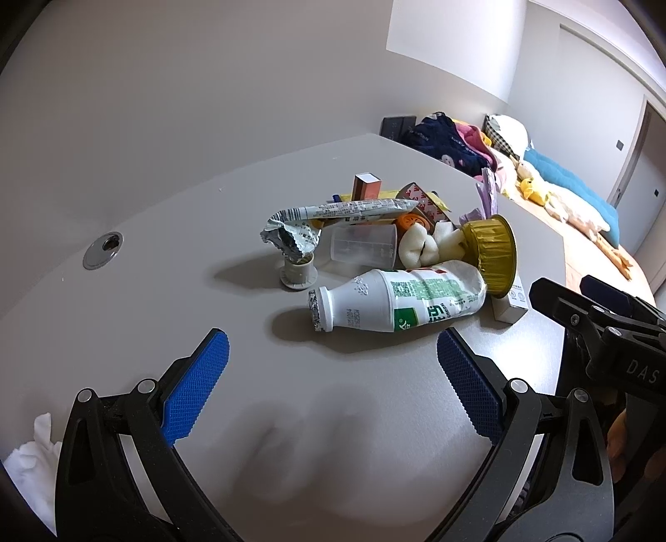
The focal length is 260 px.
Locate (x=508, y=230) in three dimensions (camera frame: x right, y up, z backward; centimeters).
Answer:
(15.0, 3.0, -18.7)

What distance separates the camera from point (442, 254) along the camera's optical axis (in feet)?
0.74

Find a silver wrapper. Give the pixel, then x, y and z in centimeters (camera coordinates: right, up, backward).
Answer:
(333,213), at (-0.2, 4.3, -20.8)

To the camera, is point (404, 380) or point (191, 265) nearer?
point (404, 380)

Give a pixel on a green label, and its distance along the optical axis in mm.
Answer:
(404, 319), 168 mm

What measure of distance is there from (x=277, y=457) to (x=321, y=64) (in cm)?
51.2

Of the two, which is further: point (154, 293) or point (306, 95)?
point (306, 95)

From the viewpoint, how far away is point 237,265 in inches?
8.99

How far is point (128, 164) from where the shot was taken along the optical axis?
0.732ft

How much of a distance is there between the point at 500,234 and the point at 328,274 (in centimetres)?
15.9

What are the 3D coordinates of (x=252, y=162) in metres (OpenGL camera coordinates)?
(-0.135, 0.167, -0.379)

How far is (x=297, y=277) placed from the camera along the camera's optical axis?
0.21 metres

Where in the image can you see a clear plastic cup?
[362, 246]

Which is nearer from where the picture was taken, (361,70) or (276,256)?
(276,256)

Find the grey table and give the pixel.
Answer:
(333,417)

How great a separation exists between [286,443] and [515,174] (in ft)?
5.95

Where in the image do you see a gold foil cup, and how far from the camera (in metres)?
[493,254], 0.188 metres

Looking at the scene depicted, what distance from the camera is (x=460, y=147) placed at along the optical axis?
1.914ft

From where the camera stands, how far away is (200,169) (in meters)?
0.31

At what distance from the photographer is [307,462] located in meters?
0.12

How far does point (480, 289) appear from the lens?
0.597 feet

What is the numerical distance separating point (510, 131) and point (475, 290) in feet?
6.35
